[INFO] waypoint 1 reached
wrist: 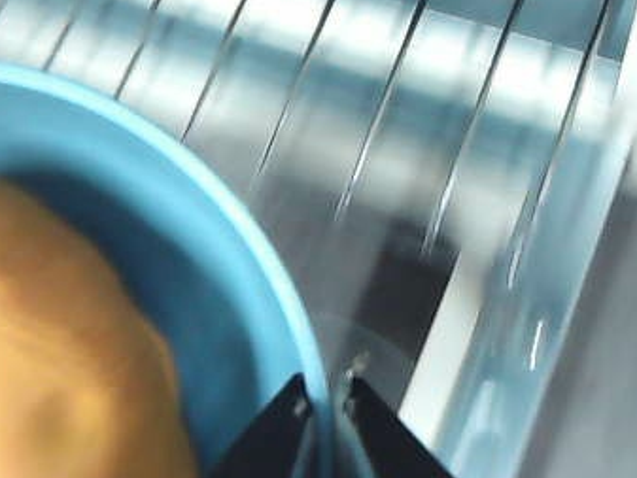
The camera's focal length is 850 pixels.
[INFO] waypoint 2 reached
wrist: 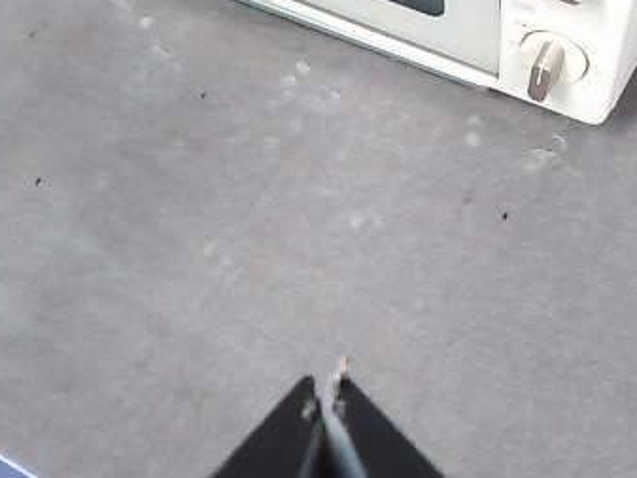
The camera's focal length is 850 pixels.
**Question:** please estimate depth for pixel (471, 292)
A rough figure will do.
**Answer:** about 48cm

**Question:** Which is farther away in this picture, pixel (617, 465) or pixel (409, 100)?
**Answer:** pixel (409, 100)

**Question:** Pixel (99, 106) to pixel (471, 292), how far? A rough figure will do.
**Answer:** about 28cm

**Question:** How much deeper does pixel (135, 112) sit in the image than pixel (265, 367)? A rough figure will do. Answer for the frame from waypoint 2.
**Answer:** about 9cm

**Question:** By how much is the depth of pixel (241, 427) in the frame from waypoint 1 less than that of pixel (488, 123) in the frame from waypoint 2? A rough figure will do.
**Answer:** 38cm

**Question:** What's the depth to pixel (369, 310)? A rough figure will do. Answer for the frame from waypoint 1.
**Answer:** about 28cm

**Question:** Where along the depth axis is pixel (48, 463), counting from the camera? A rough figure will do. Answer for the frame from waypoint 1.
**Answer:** about 12cm

